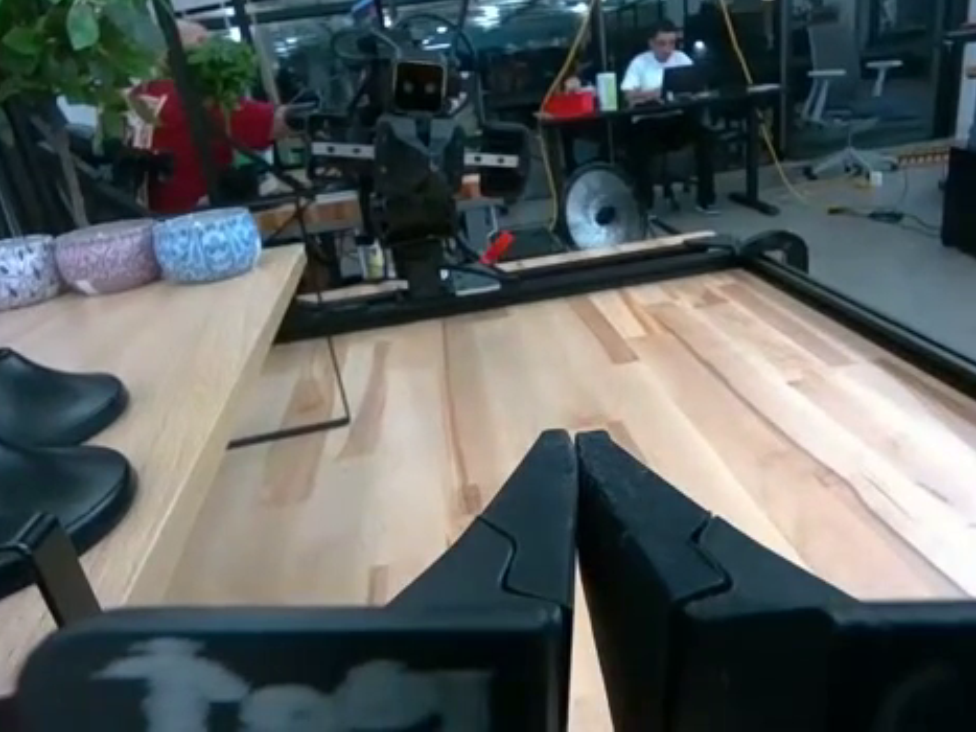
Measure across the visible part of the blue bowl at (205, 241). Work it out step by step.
Physical size ≈ 6.4 cm
Opposite edges: (155, 255), (260, 237)
Size in pixels = √((260 − 155)² + (255 − 237)²) = 107 px
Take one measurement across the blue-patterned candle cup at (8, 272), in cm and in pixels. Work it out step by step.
Physical size ≈ 4.0 cm
Opposite edges: (3, 241), (14, 305)
Size in pixels = √((14 − 3)² + (305 − 241)²) = 65 px
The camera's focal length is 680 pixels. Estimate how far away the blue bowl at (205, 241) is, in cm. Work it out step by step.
Depth = focal length × physical size / size in pixels = 680 × 6.4 / 107 = 40.7 cm
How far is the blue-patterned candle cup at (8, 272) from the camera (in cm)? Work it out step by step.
Depth = focal length × physical size / size in pixels = 680 × 4.0 / 65 = 41.8 cm
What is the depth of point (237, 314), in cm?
34.8
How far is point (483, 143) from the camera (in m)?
0.596
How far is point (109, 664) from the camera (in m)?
0.034
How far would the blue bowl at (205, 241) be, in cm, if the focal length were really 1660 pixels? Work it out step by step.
Depth = focal length × physical size / size in pixels = 1660 × 6.4 / 107 = 99.3 cm
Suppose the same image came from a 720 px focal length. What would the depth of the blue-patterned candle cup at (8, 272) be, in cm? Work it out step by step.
Depth = focal length × physical size / size in pixels = 720 × 4.0 / 65 = 44.3 cm
